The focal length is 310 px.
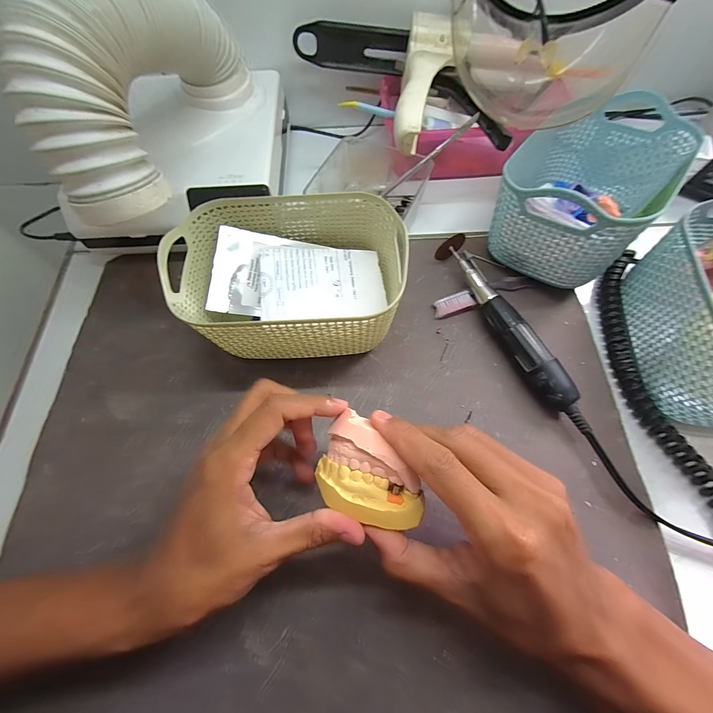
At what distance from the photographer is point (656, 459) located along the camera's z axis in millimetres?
250

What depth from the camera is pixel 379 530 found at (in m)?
0.17

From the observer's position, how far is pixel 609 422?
0.26 m

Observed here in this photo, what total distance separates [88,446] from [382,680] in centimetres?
28.0

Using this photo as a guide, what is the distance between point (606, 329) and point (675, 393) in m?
0.07

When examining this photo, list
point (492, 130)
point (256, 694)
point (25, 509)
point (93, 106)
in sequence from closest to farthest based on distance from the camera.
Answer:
point (93, 106), point (256, 694), point (25, 509), point (492, 130)

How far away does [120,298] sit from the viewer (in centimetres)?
31.5

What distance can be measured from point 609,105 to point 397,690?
1.681 ft

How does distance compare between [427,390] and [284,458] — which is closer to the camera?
[284,458]

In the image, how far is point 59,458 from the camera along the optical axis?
0.833 feet

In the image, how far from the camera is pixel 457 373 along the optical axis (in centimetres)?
27.7

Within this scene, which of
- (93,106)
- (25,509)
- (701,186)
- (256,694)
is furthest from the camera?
(701,186)

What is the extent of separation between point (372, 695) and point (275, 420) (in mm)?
193

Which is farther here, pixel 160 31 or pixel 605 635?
pixel 160 31

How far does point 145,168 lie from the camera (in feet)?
0.70

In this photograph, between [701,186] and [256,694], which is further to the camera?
[701,186]

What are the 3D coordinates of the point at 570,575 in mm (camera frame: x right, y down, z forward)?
(97, 99, 140)

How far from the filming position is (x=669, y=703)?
14.5 cm

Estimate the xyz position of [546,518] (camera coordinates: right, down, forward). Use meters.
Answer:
(0.084, 0.071, 0.137)

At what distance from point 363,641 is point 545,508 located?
165 mm

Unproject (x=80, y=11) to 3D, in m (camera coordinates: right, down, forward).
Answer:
(-0.151, -0.189, 0.170)

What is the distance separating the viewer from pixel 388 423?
17.2 centimetres

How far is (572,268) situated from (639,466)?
0.17 m
